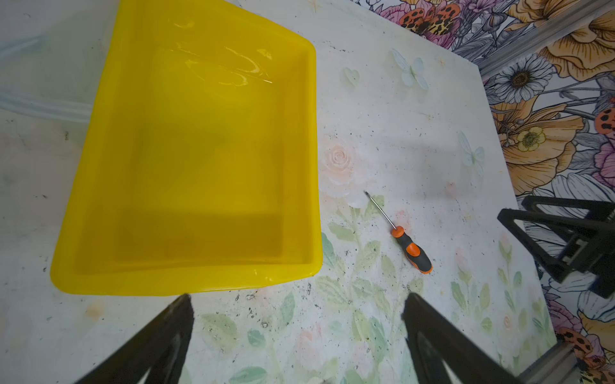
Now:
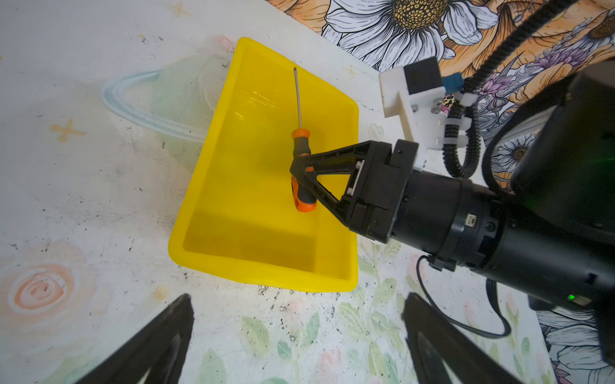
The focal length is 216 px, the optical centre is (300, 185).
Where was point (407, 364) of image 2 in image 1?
[394, 323]
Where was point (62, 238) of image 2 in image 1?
out of view
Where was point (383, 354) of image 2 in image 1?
[368, 319]
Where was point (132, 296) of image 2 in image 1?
[58, 321]
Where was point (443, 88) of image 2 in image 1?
moved
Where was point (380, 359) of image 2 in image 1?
[365, 324]
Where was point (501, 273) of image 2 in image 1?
moved
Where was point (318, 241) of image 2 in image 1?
[285, 217]
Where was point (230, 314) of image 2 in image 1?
hidden
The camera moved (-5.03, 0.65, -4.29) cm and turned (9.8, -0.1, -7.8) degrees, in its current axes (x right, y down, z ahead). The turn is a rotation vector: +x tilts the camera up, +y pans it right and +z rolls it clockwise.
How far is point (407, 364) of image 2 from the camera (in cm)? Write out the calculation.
In image 1: (394, 323)
Lens distortion: small, but non-square pixels can throw off triangulation
Depth by eye ≈ 31.2 cm
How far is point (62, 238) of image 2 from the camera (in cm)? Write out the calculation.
In image 1: out of view, so can't triangulate
Depth by eye ≈ 18.3 cm
